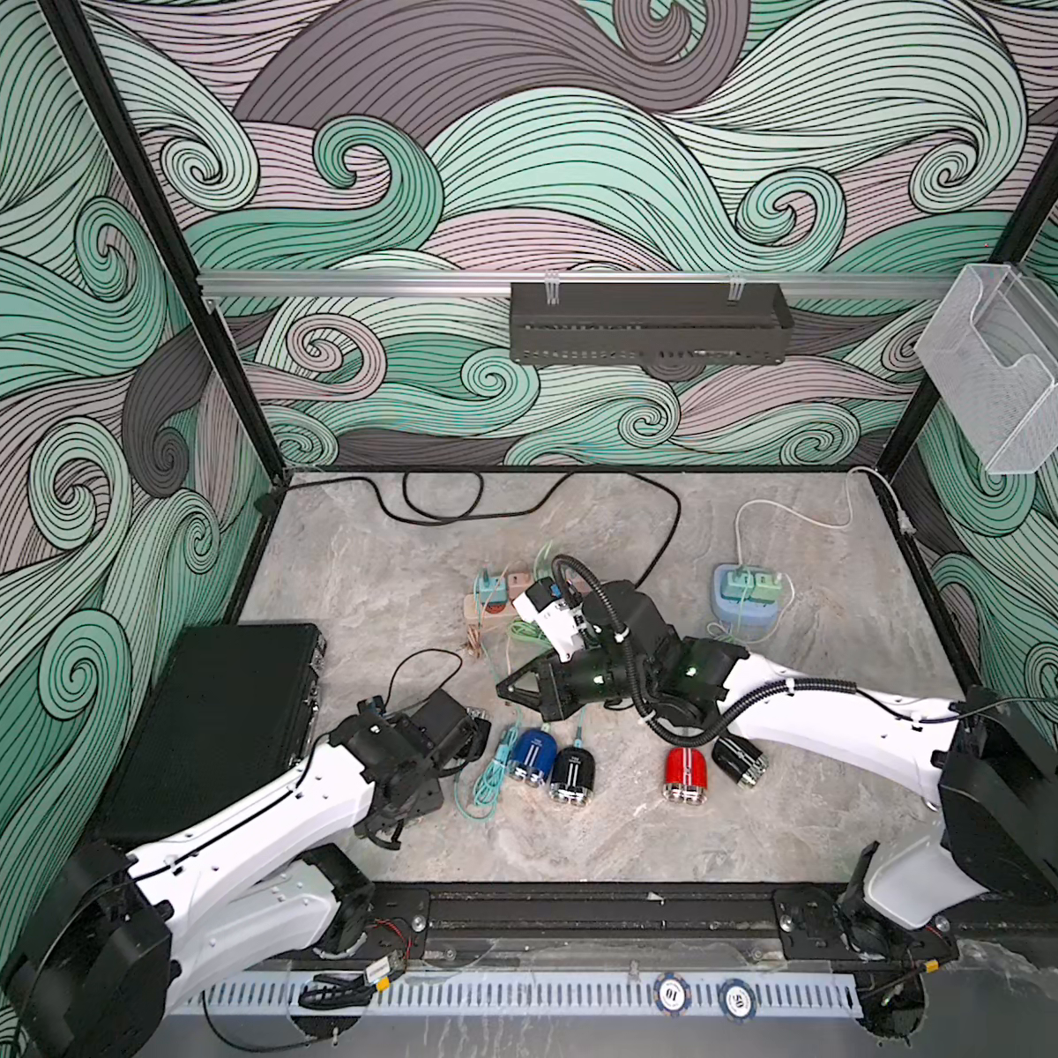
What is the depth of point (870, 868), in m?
0.65
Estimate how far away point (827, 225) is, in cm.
92.0
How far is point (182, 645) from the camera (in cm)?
92.6
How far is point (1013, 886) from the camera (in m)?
0.45
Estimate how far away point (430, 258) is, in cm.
95.4
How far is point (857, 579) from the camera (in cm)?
107.2
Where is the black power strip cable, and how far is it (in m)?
(447, 496), 1.203 m
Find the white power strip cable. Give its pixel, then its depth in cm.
(908, 525), 118.9 cm
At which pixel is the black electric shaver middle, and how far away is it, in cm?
(574, 776), 83.5 cm
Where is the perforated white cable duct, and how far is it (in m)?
(618, 994), 0.713 m
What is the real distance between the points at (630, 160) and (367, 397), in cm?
59.3
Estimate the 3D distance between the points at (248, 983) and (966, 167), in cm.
134.0
